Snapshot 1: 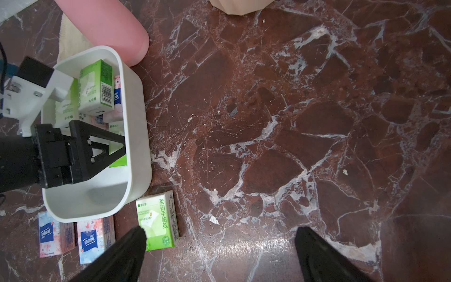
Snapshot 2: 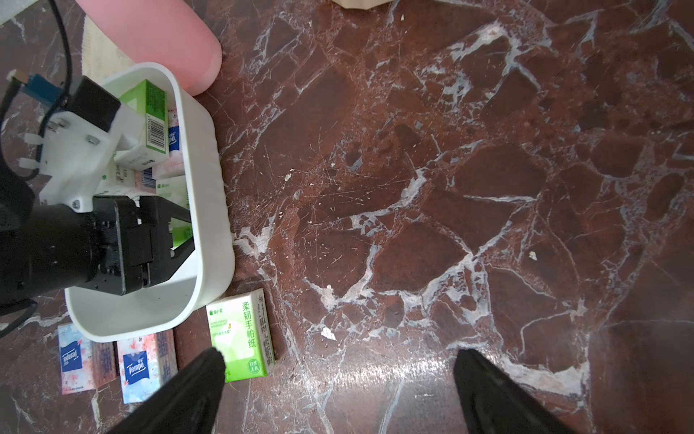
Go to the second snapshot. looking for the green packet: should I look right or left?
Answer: left
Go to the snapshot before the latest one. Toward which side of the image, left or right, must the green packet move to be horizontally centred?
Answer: right
